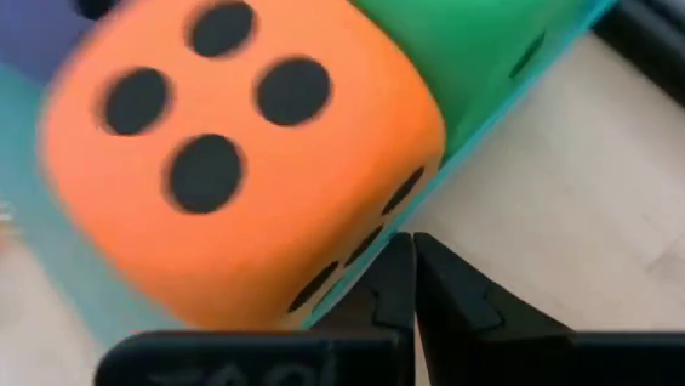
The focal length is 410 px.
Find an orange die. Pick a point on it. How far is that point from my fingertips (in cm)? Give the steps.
Where the fingertips would meet: at (411, 257), depth ≈ 10.9 cm
Orange die: at (244, 132), depth ≈ 8.6 cm
Forward = object depth - fingertip depth = 8.6 - 10.9 = -2.3 cm
Right of the fingertips ≈ -3.8 cm
Down from the fingertips ≈ -3.0 cm
Total distance = √(forward² + right² + down²) = √((-2.3)² + (-3.8)² + (-3.0)²) = 5.4 cm
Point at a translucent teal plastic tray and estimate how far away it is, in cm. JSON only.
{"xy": [118, 313], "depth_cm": 17.0}
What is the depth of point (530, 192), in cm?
17.3
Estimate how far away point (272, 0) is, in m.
0.095
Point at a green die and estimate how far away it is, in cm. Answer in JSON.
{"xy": [475, 16], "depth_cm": 9.3}
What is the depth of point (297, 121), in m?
0.086
